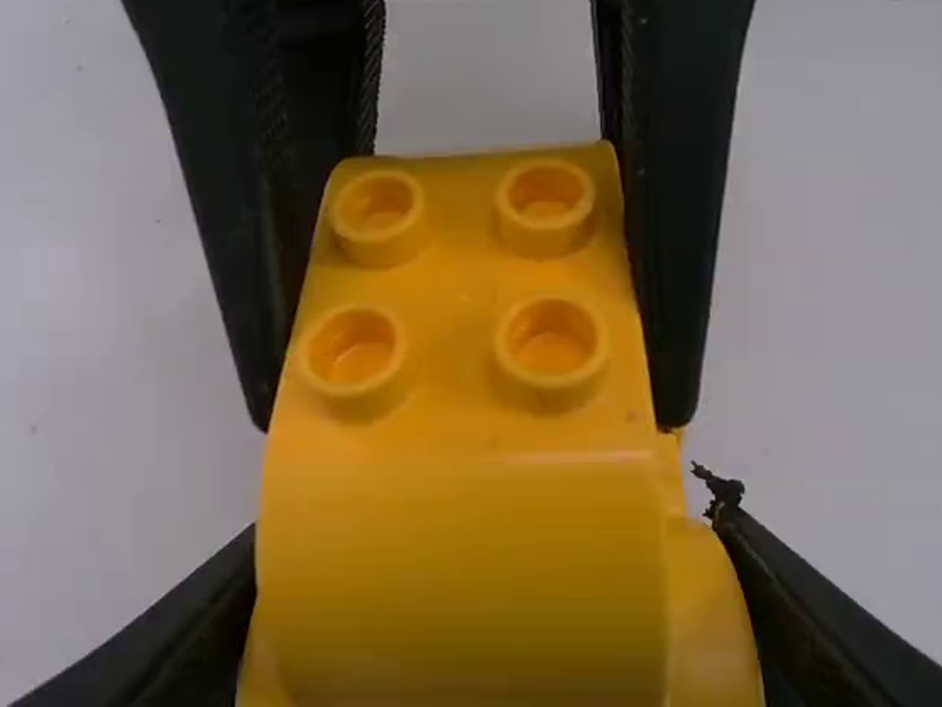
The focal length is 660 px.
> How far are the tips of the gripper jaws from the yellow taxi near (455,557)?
4.0 cm.
